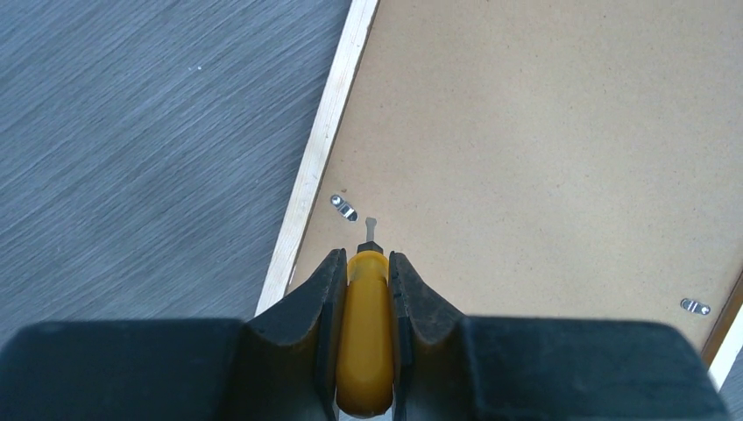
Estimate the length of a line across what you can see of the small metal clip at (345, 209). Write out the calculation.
Actual size ≈ 2.3 cm
Edges: (332, 196), (356, 219)
Size in pixels = √((356 − 332)² + (219 − 196)²) = 33 px
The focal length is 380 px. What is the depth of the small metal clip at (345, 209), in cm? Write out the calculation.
Depth = focal length × actual size / size in pixels = 380 × 2.3 / 33 = 26.5 cm
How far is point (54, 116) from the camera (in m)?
0.253
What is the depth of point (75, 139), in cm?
25.5
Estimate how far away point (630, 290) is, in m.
0.271
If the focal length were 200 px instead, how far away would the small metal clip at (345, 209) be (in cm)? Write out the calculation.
Depth = focal length × actual size / size in pixels = 200 × 2.3 / 33 = 13.9 cm
